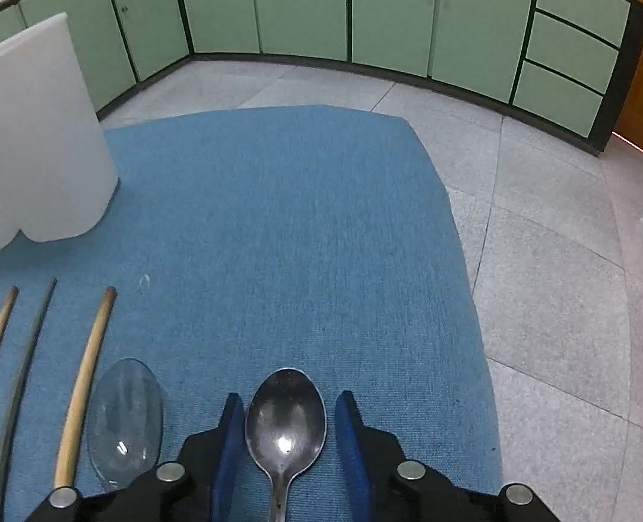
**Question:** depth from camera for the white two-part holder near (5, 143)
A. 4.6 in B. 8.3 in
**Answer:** A

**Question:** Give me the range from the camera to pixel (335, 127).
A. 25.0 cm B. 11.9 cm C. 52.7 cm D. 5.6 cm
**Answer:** A

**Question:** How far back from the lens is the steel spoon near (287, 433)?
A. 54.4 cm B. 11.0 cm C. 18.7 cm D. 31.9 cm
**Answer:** B

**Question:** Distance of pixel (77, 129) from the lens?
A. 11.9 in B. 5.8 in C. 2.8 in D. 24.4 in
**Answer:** B

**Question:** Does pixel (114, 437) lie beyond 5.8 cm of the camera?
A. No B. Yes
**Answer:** B

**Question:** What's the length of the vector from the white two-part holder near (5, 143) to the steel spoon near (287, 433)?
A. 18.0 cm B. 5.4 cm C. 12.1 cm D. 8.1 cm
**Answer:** A

